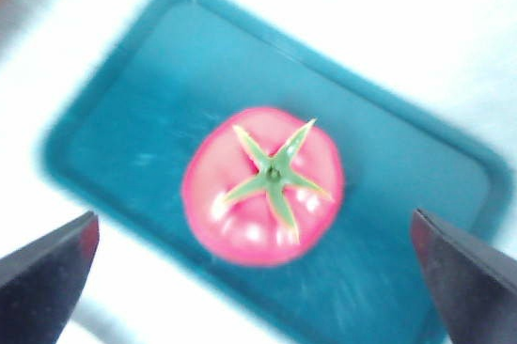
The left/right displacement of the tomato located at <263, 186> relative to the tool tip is 0.3 cm right.
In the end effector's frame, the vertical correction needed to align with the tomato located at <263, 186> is 2.5 cm down.
